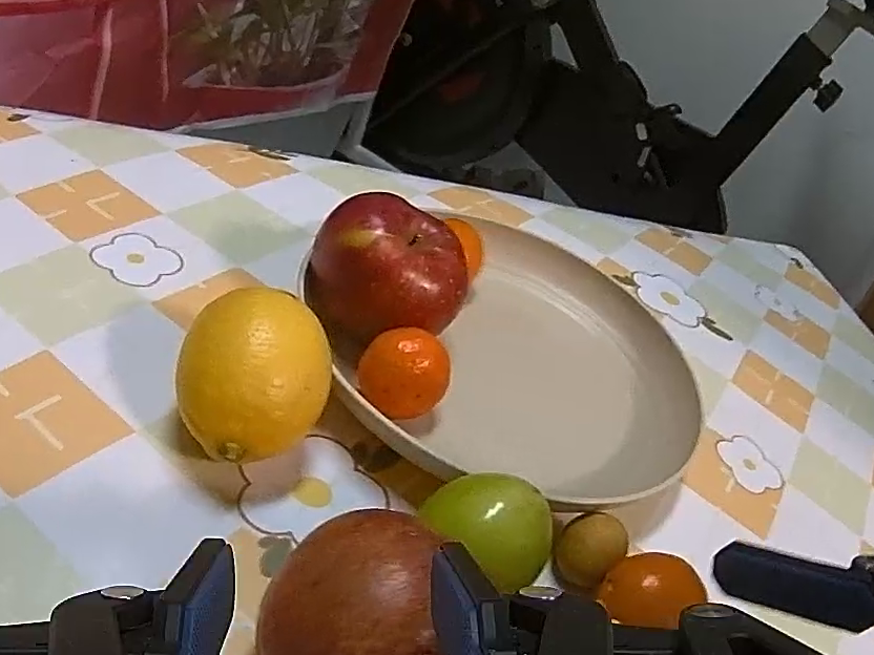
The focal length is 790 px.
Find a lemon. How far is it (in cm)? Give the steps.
Pixel: (253, 367)
Opposite edges: (253, 287), (253, 460)
Apparent size = 460 - 287 = 173 px
Real size ≈ 6.0 cm
Depth = focal length × real size / apparent size = 790 × 6.0 / 173 = 27.4 cm
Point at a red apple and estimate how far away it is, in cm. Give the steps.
Pixel: (388, 263)
Opposite edges: (317, 233), (456, 311)
Apparent size = √((456 - 317)² + (311 - 233)²) = 159 px
Real size ≈ 6.5 cm
Depth = focal length × real size / apparent size = 790 × 6.5 / 159 = 32.3 cm
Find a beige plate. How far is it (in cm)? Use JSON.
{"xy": [575, 396], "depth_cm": 36.0}
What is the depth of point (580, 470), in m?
0.322
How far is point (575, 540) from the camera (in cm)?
27.2
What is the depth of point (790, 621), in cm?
28.5
